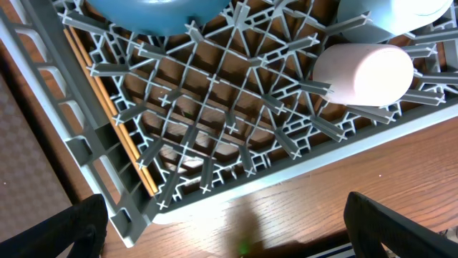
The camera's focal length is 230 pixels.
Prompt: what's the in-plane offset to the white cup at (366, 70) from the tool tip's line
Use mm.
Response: For a straight-on approach to the white cup at (366, 70), shift the end effector 130mm right and 31mm up.

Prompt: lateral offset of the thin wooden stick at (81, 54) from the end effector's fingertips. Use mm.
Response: Measured sideways from the fingers, the position of the thin wooden stick at (81, 54) is 183mm left.

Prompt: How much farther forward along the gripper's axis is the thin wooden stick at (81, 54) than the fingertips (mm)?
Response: The remaining forward travel before the fingers are even with the thin wooden stick at (81, 54) is 228mm.

